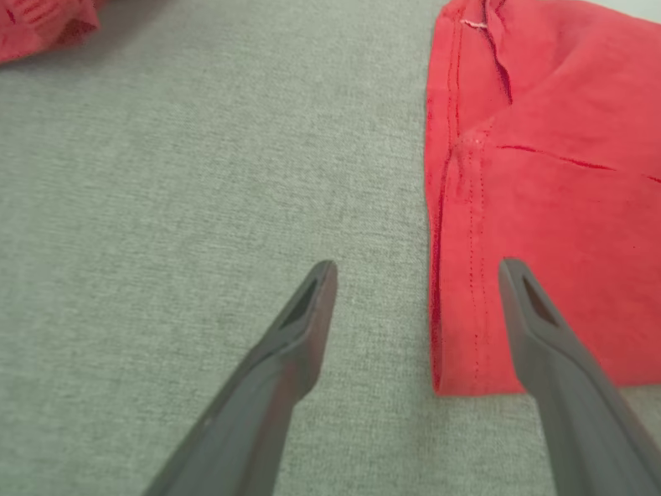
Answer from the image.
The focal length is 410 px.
Work out whether the surface at x=386, y=157 or the surface at x=133, y=392 is the more distant one.
A) the surface at x=133, y=392 B) the surface at x=386, y=157
Answer: B)
How much farther off is the surface at x=137, y=79 than the surface at x=314, y=177?
A) 3.1 centimetres B) 1.9 centimetres
Answer: A)
Depth check: which is nearer the camera, the surface at x=537, y=352 or the surface at x=25, y=323?
A) the surface at x=537, y=352 B) the surface at x=25, y=323
Answer: A)
